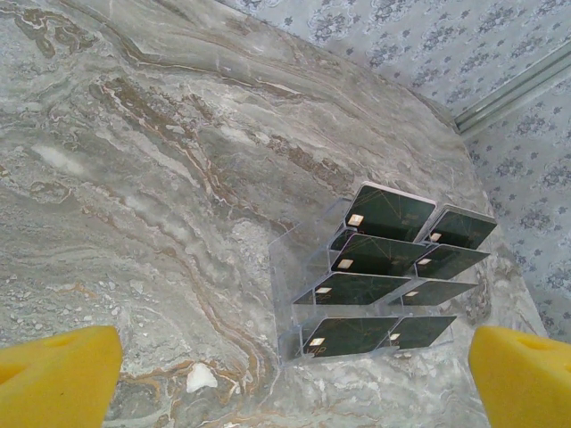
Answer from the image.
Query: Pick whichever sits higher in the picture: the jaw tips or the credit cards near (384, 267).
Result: The credit cards near (384, 267).
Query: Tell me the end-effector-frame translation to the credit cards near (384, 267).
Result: 7.4 cm to the right / 9.1 cm down / 17.1 cm forward.
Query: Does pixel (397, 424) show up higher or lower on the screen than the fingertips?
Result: Lower.
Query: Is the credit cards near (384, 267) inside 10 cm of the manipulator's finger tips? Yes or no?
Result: No.
